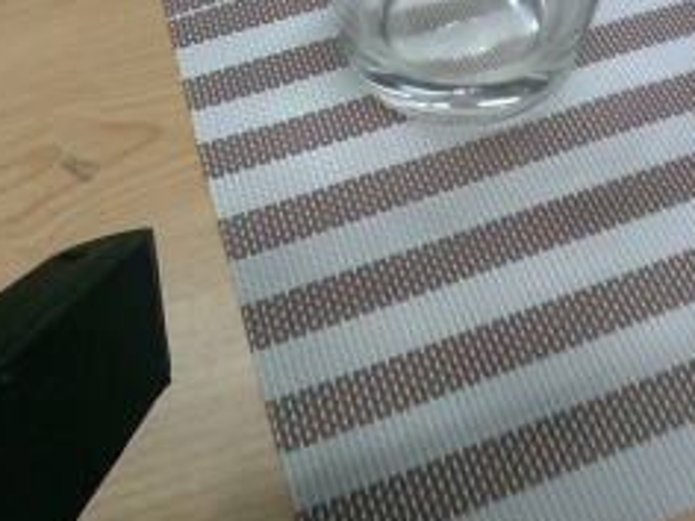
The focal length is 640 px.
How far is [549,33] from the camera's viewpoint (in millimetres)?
148

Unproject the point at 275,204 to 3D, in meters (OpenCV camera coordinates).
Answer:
(-0.017, -0.014, 0.156)

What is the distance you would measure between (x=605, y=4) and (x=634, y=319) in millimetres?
92

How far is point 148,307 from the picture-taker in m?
0.091

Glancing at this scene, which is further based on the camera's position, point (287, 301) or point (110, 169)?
point (110, 169)

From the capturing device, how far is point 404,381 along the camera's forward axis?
0.445 feet

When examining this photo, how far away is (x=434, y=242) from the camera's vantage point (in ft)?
0.483

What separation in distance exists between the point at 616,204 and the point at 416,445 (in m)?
0.072

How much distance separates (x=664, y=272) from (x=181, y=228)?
0.370ft

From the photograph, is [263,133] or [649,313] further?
[263,133]

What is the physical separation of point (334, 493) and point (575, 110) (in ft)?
0.352

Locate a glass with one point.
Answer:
[463, 7]

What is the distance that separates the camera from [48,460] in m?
0.071

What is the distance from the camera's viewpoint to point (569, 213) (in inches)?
5.73

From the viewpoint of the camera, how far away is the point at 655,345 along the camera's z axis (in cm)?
13.1

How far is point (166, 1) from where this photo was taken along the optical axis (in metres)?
0.188

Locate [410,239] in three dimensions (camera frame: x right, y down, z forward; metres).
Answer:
(0.015, -0.005, 0.148)

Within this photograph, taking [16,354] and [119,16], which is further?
[119,16]
